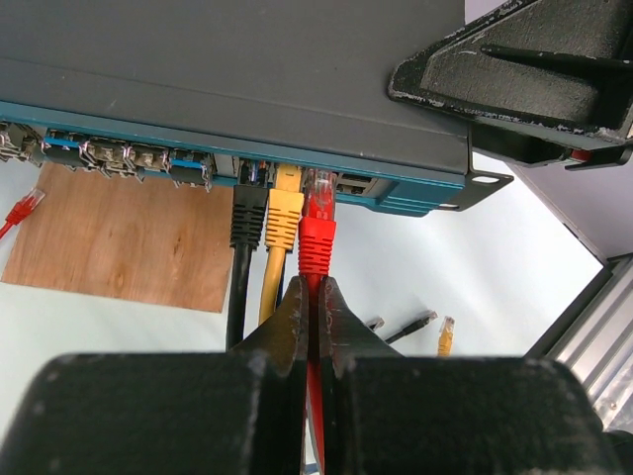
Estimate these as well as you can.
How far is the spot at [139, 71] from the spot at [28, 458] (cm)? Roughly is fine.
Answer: approx 14 centimetres
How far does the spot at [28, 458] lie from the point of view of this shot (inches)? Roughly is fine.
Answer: About 1 inch from the camera.
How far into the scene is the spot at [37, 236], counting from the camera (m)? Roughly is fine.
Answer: 0.40 metres or so.
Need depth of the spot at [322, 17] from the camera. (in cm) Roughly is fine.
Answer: Looks like 16 centimetres.
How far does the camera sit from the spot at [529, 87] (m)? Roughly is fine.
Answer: I'd estimate 0.14 metres.
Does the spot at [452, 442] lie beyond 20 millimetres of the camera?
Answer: yes
